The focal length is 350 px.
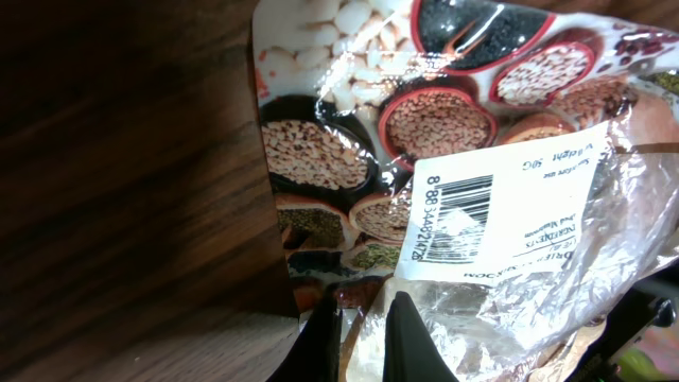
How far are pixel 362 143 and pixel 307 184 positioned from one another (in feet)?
0.04

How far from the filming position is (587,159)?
0.09 meters

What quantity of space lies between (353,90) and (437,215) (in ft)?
0.12

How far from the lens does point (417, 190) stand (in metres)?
0.07

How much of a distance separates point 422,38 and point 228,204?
46mm

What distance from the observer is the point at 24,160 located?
0.04 m

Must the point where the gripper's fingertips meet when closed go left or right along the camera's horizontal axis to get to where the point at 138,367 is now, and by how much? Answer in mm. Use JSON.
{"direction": "left", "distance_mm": 41}

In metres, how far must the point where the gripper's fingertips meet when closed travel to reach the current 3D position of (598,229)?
0.08

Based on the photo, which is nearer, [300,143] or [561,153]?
[300,143]

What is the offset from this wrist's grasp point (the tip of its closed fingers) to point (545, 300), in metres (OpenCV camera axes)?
(0.065, 0.000, 0.012)

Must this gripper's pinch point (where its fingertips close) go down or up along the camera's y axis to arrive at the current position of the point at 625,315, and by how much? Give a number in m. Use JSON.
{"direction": "down", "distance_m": 0.087}

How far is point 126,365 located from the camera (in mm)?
69

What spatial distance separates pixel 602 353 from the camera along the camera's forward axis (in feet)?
1.05

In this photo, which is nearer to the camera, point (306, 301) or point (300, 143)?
point (300, 143)

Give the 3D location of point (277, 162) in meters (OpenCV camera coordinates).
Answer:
(-0.011, -0.005, 0.061)

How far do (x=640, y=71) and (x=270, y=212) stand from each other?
10.1cm

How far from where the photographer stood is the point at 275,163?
6.1 cm

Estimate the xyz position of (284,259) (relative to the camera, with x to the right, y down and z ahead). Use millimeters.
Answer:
(-12, 15, 75)

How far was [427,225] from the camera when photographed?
8.0 centimetres

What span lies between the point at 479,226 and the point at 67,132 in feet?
0.27

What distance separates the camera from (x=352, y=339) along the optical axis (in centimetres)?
9.3

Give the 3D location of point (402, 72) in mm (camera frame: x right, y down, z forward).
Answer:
(12, -22, 65)

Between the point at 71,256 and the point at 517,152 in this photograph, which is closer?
the point at 71,256

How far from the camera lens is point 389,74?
6.4cm

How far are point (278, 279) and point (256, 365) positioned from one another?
3.1 centimetres
